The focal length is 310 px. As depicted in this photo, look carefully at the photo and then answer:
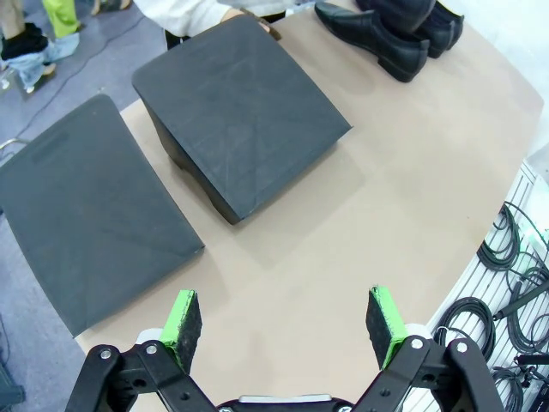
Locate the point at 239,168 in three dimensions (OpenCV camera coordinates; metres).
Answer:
(-0.043, -0.050, 0.385)

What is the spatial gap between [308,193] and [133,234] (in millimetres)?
254

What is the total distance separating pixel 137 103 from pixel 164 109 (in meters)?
0.161

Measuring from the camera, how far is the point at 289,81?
16.53 inches

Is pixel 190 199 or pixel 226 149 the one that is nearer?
pixel 226 149

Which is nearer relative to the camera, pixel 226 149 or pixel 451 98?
pixel 226 149

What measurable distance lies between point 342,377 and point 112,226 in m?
0.361

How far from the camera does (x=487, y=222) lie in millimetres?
474

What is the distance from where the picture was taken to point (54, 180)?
32.3cm

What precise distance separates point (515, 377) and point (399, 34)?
804mm

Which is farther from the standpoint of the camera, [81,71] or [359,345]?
[81,71]

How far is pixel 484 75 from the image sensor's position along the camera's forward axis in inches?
23.91

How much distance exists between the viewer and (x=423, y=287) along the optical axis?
42.8 centimetres

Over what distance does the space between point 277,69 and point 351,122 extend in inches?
6.53

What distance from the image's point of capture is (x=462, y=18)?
535mm

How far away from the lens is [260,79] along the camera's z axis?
40.9 centimetres

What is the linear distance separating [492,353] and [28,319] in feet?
5.931

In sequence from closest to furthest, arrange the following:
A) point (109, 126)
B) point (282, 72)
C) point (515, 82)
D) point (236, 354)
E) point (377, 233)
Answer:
point (109, 126) → point (236, 354) → point (282, 72) → point (377, 233) → point (515, 82)

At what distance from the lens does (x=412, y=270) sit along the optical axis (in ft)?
1.429

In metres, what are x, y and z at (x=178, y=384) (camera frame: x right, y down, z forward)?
(-0.028, 0.051, 0.077)

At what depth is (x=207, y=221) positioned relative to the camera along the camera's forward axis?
1.423ft

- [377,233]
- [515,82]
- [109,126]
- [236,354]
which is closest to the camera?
[109,126]

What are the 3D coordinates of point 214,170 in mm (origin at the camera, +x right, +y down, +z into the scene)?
(-73, -47, 377)
